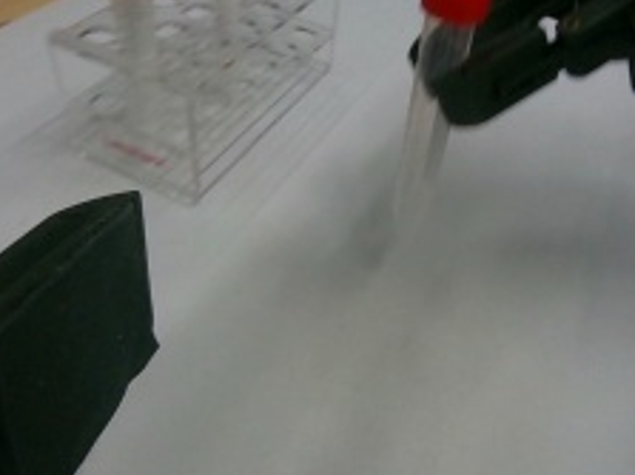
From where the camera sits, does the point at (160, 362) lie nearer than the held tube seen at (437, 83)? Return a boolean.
False

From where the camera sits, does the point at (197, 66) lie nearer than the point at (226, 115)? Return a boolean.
True

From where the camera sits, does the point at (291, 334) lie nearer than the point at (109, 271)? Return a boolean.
False

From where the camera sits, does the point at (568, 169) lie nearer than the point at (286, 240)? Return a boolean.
False

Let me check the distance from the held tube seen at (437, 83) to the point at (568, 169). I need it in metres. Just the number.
0.205

